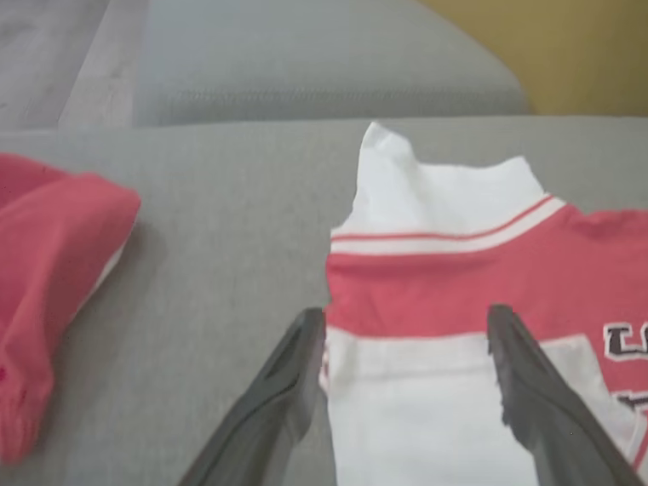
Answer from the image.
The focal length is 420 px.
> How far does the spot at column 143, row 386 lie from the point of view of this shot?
18.0 cm
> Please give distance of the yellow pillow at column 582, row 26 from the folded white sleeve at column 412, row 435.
65.6 cm
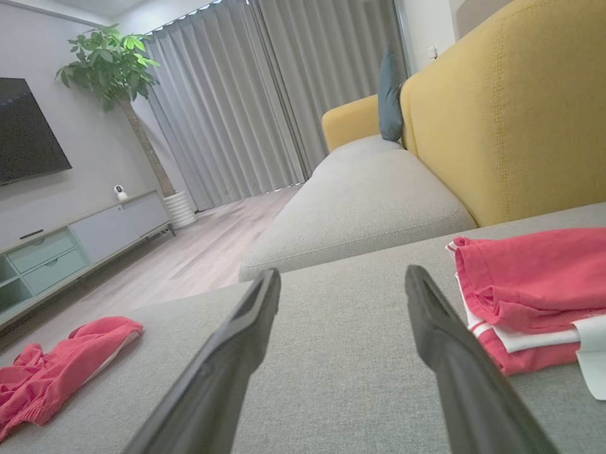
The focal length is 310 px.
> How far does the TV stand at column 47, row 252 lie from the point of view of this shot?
215.2 cm
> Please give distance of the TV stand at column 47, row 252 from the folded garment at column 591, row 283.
269.8 cm
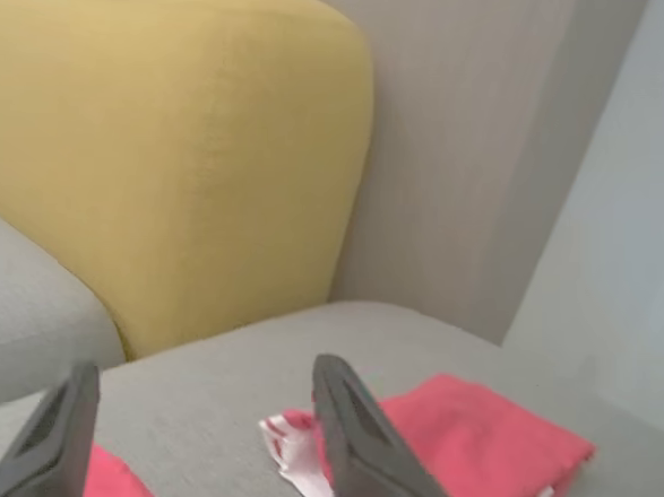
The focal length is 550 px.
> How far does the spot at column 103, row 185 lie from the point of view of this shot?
63.0 cm
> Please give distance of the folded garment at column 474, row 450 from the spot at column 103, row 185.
48.7 cm
